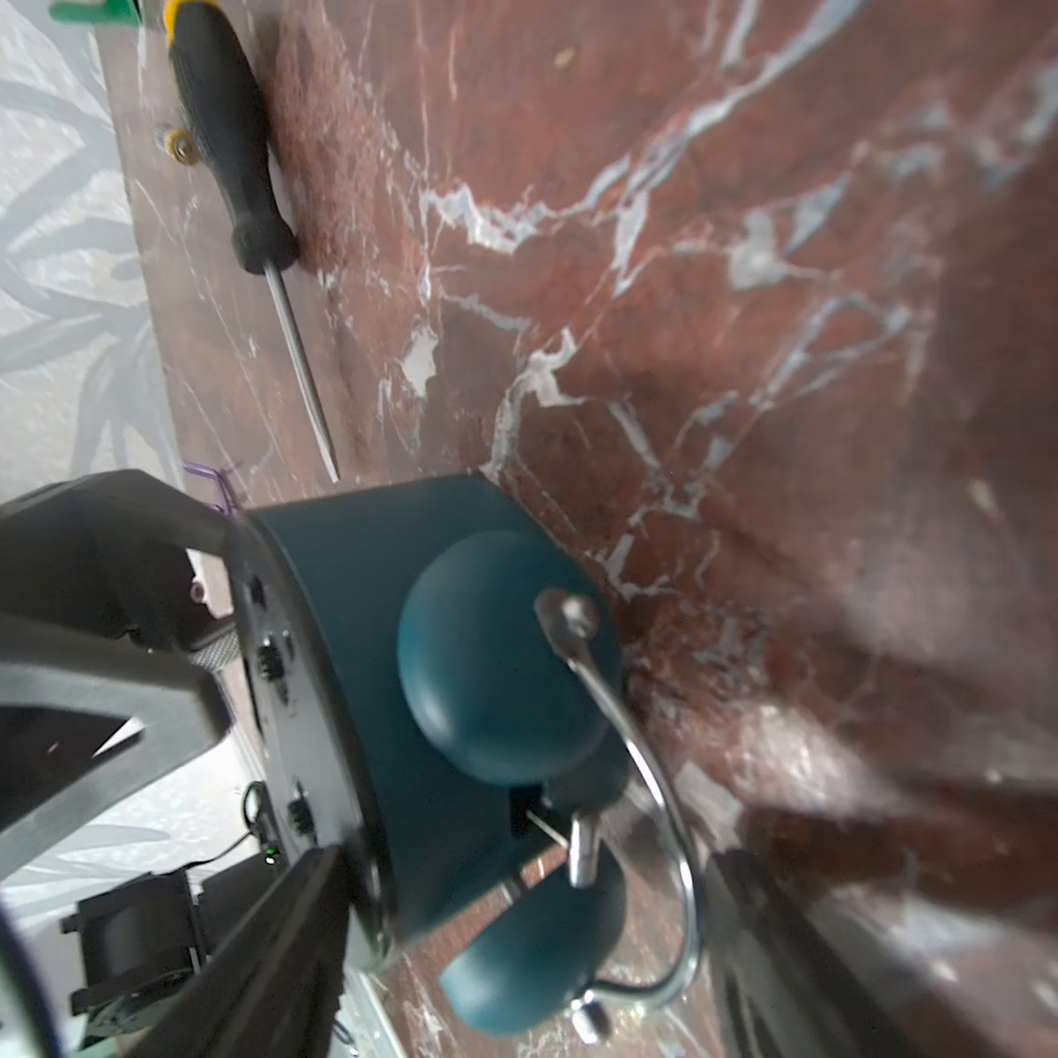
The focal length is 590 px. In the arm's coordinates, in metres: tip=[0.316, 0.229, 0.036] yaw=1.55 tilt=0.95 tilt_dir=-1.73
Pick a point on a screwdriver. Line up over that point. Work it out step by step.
Screwdriver: pixel (208, 60)
Spot straight below the gripper: (524, 871)
Offset right in the image ≈ -0.191 m
Offset up in the image ≈ 0.150 m
Image right, in the arm's axes = (cos(yaw), sin(yaw)) = (cos(1.55), sin(1.55)) = (0.021, 1.000)
Image up, in the arm's axes = (-sin(yaw), cos(yaw)) = (-1.000, 0.021)
Move = offset right · image right + offset up · image up = -0.191 · (0.021, 1.000) + 0.150 · (-1.000, 0.021) = (-0.154, -0.188) m
Target = tip + move = (0.316, 0.229) + (-0.154, -0.188) = (0.162, 0.041) m
Length of the move = √((-0.154)² + (-0.188)²) = 0.243 m
Already lined up (within 0.02 m)? 0.243 ≥ 0.02, so no
